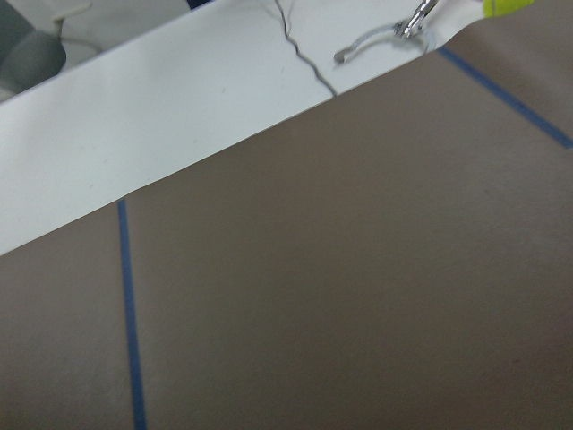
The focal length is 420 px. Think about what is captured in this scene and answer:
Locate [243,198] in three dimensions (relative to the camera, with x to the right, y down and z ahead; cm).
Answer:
(-4.3, -1.9, 41.3)

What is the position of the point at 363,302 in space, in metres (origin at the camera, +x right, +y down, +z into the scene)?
(0.058, 0.064, 0.315)

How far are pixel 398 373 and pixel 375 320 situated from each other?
4.0 centimetres

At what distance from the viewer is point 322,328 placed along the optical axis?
312 millimetres

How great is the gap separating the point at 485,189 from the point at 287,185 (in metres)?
0.175

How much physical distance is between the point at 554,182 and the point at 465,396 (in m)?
0.184

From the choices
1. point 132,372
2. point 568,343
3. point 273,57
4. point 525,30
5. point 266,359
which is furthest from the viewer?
point 273,57

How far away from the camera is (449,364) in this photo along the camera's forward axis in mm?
273

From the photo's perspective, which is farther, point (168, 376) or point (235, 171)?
point (235, 171)

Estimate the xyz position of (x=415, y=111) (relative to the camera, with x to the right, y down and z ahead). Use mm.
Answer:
(129, -106, 416)

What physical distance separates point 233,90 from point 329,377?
1.832 feet

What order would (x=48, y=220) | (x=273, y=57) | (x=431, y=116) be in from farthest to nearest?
(x=273, y=57) → (x=48, y=220) → (x=431, y=116)

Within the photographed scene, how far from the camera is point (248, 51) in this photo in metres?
0.782

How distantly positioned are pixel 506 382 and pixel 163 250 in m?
0.303

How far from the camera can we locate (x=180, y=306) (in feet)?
1.178

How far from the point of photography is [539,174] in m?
0.335

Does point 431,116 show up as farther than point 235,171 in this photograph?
No

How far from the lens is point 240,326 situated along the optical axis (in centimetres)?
33.2

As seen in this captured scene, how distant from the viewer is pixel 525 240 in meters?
0.306

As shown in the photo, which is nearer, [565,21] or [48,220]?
[565,21]

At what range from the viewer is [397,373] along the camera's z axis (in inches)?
10.97

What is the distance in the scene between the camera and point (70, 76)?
3.106 ft

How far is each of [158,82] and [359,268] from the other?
64.3 centimetres
